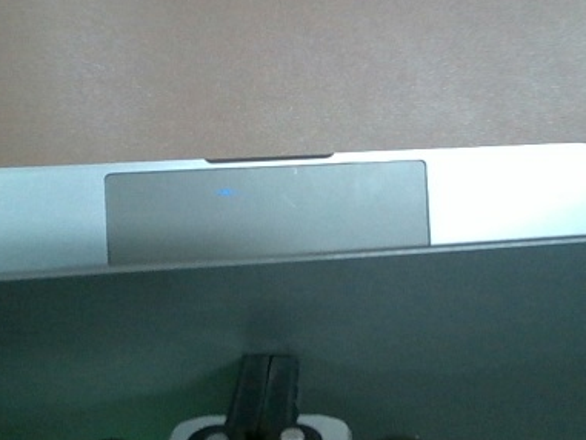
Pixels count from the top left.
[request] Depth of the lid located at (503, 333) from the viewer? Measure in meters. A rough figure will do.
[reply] 0.16 m.
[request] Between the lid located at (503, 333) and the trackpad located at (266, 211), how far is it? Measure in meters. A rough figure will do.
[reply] 0.12 m.
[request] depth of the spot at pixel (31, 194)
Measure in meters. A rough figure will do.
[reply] 0.24 m.
